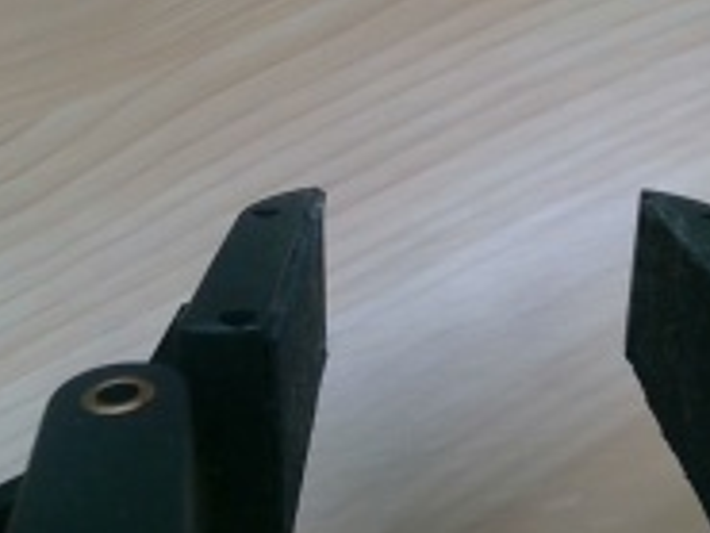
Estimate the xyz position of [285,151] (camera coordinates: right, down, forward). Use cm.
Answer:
(-1.5, -2.5, 17.7)

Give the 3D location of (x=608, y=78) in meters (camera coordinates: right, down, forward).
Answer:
(0.058, -0.043, 0.184)

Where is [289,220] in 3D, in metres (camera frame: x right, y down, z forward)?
(-0.007, -0.005, 0.096)

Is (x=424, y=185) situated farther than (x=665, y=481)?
Yes

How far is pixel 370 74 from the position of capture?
187 millimetres

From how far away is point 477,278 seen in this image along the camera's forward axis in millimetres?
161

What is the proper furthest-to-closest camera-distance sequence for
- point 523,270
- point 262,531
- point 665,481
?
point 523,270
point 665,481
point 262,531

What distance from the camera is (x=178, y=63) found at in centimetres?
19.1

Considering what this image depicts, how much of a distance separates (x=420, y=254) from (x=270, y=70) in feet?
0.19

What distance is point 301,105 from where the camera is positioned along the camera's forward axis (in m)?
0.18

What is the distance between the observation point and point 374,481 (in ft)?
0.47

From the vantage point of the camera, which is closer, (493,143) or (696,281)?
(696,281)

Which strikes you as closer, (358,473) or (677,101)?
(358,473)

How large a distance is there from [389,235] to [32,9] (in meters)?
0.11

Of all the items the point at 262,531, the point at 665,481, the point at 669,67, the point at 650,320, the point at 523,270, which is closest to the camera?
the point at 262,531

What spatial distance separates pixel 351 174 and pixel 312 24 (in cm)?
4.5

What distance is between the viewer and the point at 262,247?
0.296ft

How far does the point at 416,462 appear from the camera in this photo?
0.14 m

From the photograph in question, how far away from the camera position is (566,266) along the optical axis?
0.529 feet

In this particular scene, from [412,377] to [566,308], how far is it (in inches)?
1.27

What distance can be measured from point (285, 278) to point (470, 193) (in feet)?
0.30

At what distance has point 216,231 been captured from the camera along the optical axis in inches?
6.63
